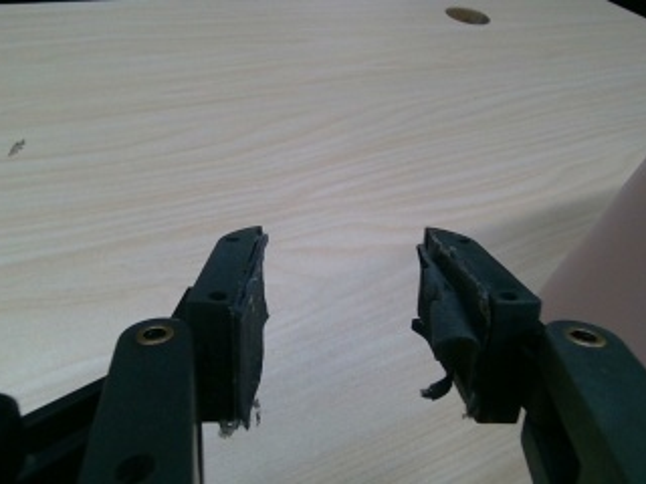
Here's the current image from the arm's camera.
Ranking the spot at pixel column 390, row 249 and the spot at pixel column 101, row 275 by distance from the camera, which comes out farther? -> the spot at pixel column 390, row 249
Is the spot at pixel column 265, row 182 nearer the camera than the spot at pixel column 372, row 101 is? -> yes
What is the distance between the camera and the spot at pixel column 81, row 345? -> about 17.1 cm
